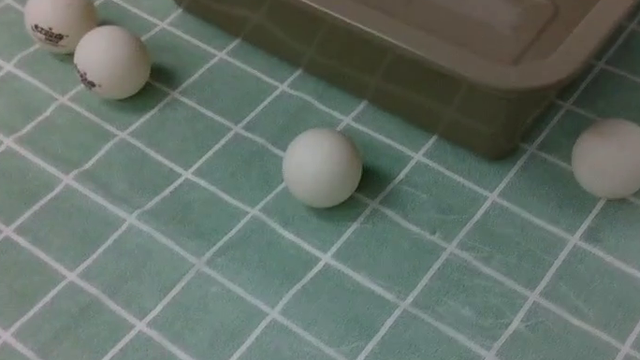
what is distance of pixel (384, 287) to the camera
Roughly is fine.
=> I'd say 447 millimeters.
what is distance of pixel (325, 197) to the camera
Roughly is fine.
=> I'd say 462 millimeters.
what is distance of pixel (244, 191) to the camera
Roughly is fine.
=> I'd say 494 millimeters.
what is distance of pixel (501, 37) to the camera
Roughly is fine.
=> I'd say 558 millimeters.
